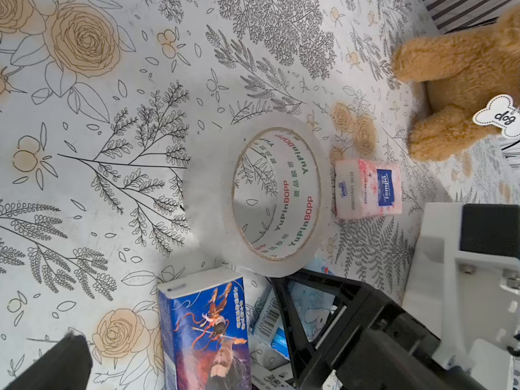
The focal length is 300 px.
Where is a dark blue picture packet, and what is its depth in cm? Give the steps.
Position in the image: (211, 346)
Opposite edges: (164, 353), (248, 347)
Size in pixels = √((248 - 164)² + (353 - 347)²) = 84 px
Real size ≈ 5.2 cm
Distance = focal length × real size / size in pixels = 300 × 5.2 / 84 = 18.6 cm
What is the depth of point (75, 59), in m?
0.17
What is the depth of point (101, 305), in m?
0.17
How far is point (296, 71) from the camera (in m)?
0.26
